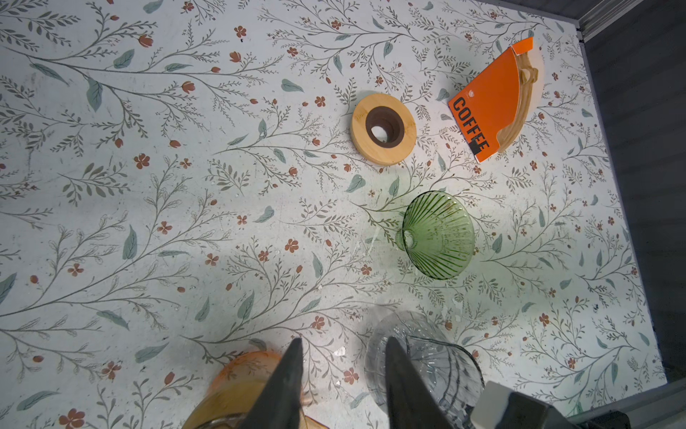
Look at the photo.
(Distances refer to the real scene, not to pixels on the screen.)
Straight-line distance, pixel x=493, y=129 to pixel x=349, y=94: 22.5 cm.
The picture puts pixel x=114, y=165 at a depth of 27.5 cm.
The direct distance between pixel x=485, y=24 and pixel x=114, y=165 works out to 64.9 cm.
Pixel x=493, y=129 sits 36.7 cm from the camera.
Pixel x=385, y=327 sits 31.7 cm from the camera.
